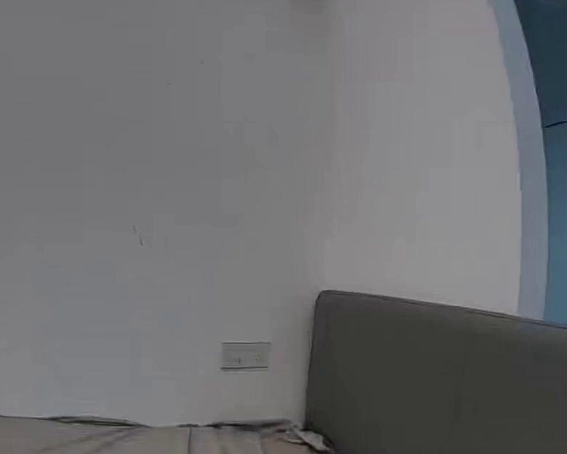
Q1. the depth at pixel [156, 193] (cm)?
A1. 131.7

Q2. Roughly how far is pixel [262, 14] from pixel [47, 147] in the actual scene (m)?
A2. 0.980

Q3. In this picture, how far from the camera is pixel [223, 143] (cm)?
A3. 142.6

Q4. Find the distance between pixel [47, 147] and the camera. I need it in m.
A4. 1.188

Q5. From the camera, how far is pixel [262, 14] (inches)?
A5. 60.9

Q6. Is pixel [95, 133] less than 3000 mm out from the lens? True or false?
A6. true

